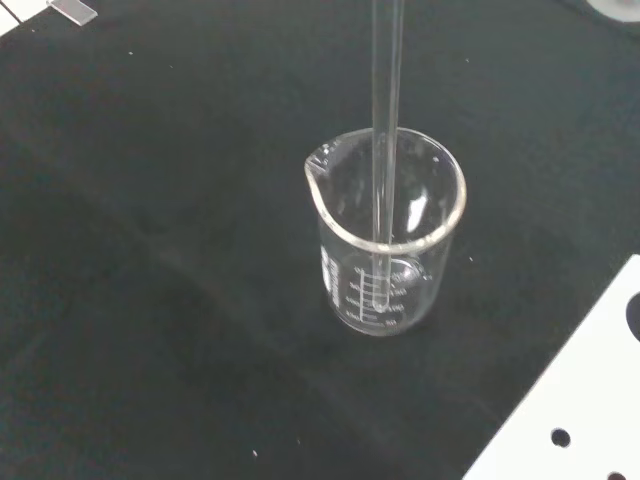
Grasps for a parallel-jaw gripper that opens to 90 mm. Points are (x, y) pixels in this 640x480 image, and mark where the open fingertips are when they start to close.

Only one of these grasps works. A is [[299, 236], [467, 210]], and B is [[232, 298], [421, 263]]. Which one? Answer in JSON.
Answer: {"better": "A", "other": "finger_hits_object"}

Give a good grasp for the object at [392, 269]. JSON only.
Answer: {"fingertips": [[287, 213], [474, 229]]}

